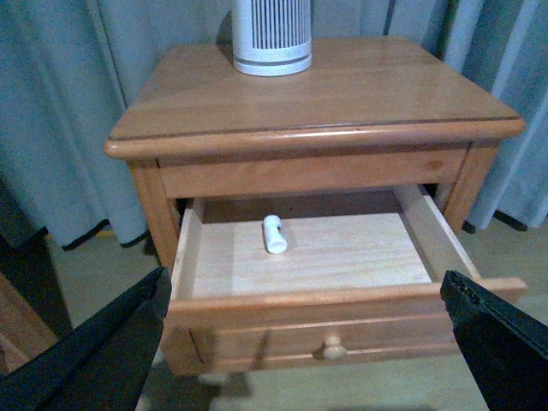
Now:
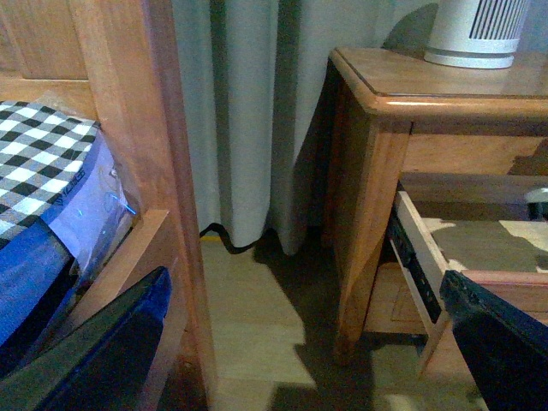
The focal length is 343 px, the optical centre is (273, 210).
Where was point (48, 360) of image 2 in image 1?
on the gripper
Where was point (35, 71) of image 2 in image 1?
out of view
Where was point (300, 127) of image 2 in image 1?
hidden
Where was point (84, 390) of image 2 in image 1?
on the gripper
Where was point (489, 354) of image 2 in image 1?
on the gripper
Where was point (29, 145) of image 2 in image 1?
out of view
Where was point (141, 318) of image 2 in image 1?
on the gripper
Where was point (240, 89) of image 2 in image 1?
hidden
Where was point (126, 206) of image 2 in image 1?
hidden
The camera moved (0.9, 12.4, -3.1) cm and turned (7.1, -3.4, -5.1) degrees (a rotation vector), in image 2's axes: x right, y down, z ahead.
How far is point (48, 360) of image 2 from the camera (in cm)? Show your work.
Match in image 1: it moves with the camera, so can't triangulate
Estimated depth ≈ 6.5 cm
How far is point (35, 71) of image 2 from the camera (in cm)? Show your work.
Match in image 1: out of view, so can't triangulate
Estimated depth ≈ 29.3 cm
